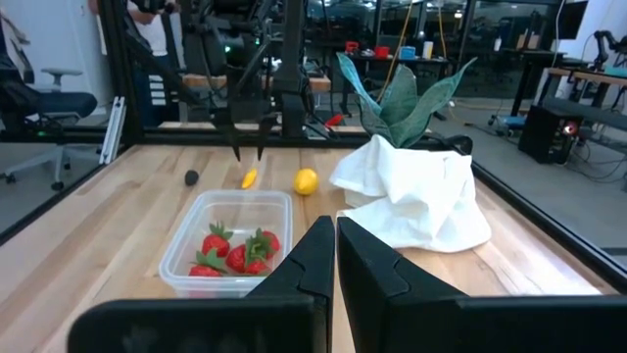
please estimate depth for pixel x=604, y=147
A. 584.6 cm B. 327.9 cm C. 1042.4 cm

B

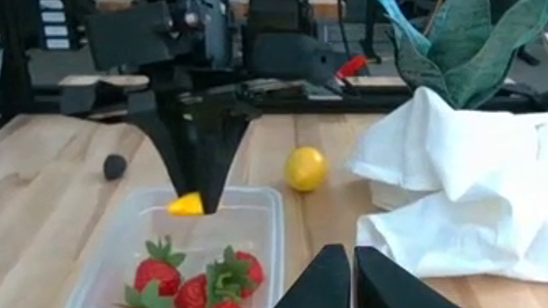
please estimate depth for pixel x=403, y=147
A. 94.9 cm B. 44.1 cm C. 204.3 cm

B

